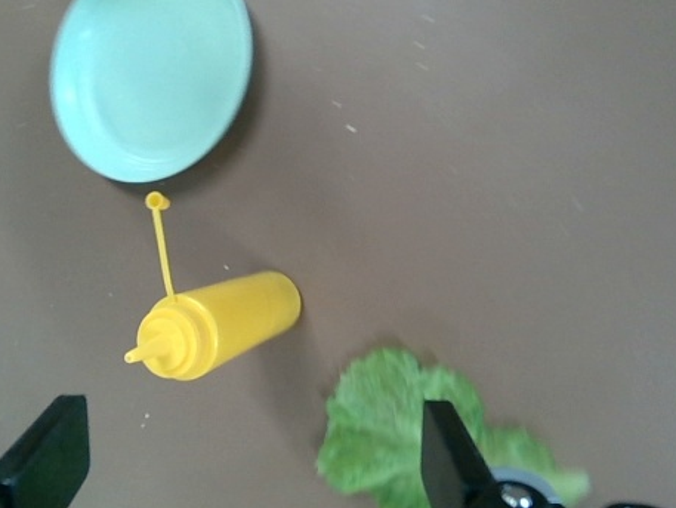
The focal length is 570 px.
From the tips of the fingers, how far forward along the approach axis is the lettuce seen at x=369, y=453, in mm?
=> ~214mm
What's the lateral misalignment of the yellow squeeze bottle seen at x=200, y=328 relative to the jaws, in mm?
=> 40mm to the left
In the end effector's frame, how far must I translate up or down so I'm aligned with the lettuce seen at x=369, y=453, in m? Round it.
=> 0.14m down
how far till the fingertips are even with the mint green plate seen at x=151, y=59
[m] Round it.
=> ~0.36m
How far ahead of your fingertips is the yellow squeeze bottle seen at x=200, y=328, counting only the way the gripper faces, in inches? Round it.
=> ~6in
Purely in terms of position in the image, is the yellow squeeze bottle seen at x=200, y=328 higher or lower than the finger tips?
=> higher
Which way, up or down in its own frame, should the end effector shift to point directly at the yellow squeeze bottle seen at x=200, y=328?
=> down
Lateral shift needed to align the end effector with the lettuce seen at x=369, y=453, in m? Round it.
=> 0.06m to the right
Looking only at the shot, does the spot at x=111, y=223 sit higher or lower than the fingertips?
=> higher
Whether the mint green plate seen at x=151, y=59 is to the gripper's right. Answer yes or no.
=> no
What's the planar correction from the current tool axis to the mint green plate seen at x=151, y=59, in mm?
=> 114mm to the left, 145mm up
